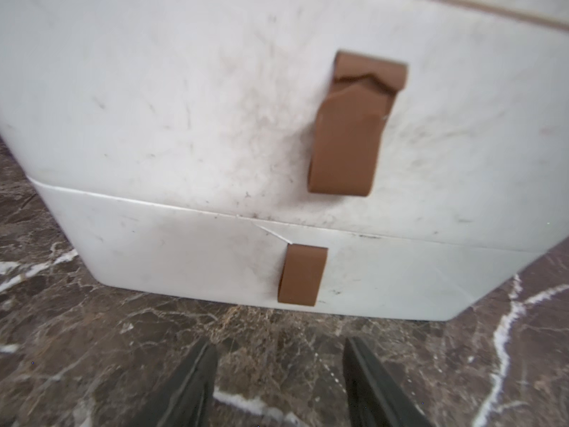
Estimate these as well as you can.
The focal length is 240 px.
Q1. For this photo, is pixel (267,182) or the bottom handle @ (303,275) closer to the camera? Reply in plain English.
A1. Pixel (267,182).

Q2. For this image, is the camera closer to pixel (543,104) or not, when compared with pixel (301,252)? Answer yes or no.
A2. Yes

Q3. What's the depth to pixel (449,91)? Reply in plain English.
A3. That's 0.070 meters.

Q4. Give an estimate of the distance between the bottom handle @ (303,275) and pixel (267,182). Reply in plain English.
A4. Just about 0.054 meters.

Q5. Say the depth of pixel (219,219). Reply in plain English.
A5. Estimated at 0.103 meters.

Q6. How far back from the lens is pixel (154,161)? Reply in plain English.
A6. 0.086 meters from the camera.

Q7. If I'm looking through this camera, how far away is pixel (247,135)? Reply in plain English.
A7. Pixel (247,135) sits about 0.079 meters away.

